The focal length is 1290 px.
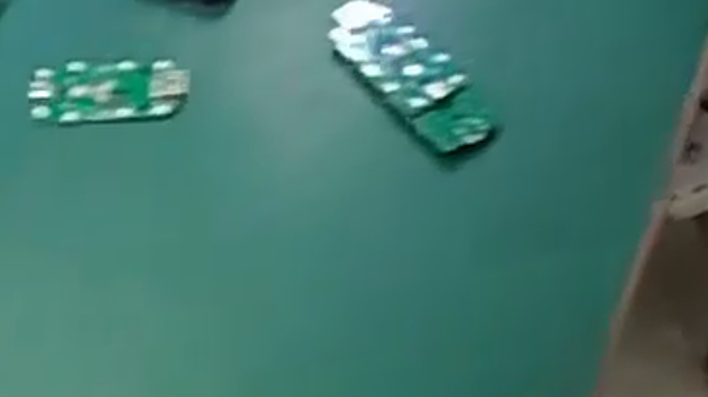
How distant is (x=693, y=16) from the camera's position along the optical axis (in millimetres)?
821

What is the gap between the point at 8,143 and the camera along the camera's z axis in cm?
53.3

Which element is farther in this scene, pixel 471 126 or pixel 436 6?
pixel 436 6

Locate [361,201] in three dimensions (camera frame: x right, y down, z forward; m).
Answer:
(0.004, 0.001, 0.642)

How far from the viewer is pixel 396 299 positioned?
65.3cm

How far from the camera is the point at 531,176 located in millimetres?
802

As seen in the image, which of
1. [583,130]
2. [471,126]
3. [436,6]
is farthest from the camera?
[583,130]

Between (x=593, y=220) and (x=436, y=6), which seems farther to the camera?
(x=593, y=220)

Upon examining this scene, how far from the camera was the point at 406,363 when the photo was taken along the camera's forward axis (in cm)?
65.7

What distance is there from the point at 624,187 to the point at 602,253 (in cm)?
4.5

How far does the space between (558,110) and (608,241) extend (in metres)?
0.107

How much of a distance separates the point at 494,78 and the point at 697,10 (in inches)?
5.86

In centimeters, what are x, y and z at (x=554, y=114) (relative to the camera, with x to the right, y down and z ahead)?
(12.3, -5.2, 80.1)

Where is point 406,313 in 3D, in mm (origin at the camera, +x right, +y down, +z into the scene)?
(26, 58, 659)

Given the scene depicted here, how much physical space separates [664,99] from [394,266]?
0.874ft

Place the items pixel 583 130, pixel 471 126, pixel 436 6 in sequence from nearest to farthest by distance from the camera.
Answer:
pixel 471 126 → pixel 436 6 → pixel 583 130

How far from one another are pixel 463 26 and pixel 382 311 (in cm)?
19.6

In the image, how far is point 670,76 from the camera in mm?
824

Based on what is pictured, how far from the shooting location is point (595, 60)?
2.619ft

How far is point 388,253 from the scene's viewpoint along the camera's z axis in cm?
65.3

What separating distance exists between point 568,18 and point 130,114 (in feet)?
1.082

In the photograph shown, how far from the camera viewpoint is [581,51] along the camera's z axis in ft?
2.598
